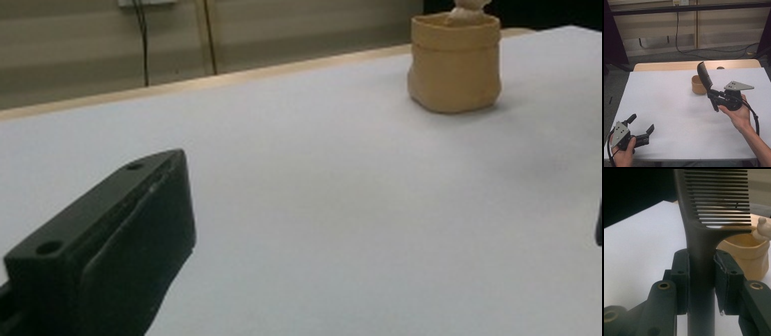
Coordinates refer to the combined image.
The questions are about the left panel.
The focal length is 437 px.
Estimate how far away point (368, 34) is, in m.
1.739
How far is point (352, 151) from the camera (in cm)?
32.8
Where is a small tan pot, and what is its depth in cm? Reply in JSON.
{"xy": [452, 61], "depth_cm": 36.7}
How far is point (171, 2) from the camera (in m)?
1.377
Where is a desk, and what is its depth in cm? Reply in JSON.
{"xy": [298, 14], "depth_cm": 158.4}
